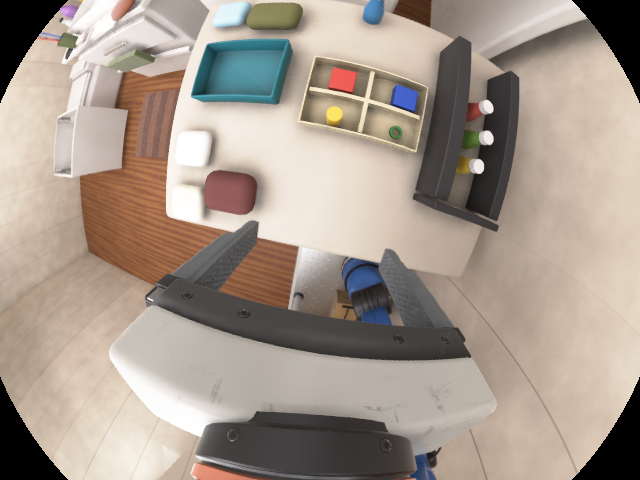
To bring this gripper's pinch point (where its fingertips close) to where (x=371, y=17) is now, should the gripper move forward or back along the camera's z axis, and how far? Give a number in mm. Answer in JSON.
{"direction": "forward", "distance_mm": 30}

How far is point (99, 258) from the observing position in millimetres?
1518

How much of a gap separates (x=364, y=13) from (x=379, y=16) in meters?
0.032

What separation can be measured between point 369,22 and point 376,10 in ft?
0.145

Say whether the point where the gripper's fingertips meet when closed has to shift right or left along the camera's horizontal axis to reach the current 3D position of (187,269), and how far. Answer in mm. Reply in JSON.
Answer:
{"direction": "left", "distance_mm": 73}

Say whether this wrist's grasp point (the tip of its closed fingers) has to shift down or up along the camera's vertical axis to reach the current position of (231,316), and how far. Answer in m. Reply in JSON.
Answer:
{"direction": "down", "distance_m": 0.021}

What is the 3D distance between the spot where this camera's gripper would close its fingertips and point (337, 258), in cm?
88.9

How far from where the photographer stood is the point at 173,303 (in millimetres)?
61

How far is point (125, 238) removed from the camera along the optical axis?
4.624 ft

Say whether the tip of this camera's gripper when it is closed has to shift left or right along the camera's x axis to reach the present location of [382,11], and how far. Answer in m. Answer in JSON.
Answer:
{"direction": "right", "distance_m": 0.120}

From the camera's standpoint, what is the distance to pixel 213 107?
341 mm

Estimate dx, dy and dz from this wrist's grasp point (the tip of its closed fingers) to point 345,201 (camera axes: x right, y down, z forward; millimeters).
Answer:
(49, -82, 198)

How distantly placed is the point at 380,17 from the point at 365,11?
32 mm

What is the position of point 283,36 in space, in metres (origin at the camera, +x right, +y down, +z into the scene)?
(-0.076, -0.421, 0.283)

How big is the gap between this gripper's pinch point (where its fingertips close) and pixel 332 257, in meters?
0.885

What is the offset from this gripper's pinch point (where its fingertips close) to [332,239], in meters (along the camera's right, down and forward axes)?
(0.025, -0.007, 0.227)

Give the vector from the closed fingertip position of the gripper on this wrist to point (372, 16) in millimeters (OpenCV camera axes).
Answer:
(103, -447, 26)

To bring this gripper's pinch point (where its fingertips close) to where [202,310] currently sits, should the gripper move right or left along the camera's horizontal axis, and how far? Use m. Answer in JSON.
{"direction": "left", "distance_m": 0.042}

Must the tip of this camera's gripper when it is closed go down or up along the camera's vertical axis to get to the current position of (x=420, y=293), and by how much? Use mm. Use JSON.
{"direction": "down", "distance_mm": 31}

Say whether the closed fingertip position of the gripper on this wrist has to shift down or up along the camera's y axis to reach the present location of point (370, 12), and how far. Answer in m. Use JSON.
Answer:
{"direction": "up", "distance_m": 0.448}
